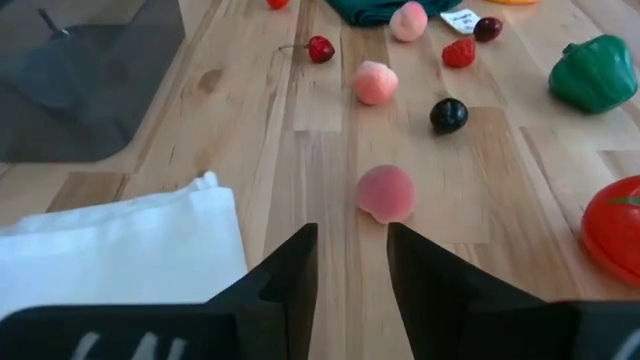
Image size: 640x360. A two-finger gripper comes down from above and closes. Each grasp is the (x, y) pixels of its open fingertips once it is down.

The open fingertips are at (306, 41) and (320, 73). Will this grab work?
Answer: Yes

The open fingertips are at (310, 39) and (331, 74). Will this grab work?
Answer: Yes

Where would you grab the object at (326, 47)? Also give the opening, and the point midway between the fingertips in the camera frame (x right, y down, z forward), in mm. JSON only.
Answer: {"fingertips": [[289, 61], [350, 49]], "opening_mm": 58, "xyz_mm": [-5, -111, 287]}

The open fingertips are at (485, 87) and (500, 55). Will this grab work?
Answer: No

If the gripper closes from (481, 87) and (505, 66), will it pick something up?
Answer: No

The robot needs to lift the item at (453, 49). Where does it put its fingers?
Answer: [[430, 52], [484, 68]]

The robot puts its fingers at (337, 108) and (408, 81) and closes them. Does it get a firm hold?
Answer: Yes

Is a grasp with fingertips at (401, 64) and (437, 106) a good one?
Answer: No

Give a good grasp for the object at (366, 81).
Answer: [[330, 85], [417, 105]]

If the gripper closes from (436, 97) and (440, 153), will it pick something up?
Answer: Yes

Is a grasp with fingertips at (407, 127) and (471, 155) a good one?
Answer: No

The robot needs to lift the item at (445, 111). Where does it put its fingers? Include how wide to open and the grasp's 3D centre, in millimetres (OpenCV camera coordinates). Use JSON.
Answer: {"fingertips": [[412, 110], [481, 139]], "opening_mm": 52, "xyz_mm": [86, -40, 234]}

